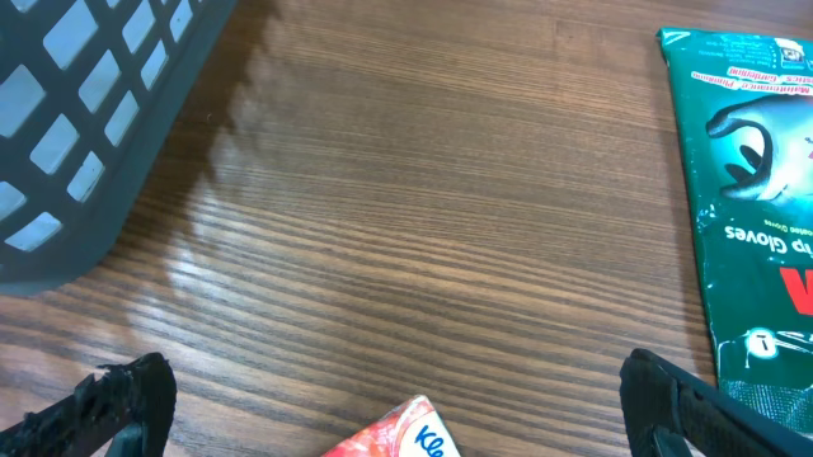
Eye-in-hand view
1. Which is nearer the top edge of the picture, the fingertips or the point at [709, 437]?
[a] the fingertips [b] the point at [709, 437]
[a]
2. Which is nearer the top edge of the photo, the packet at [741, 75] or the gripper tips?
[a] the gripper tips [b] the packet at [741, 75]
[b]
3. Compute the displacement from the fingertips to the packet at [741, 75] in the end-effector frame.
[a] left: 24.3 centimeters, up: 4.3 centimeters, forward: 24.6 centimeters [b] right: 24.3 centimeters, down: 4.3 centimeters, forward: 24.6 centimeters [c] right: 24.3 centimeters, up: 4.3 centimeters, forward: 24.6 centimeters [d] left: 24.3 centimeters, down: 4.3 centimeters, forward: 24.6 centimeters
[c]
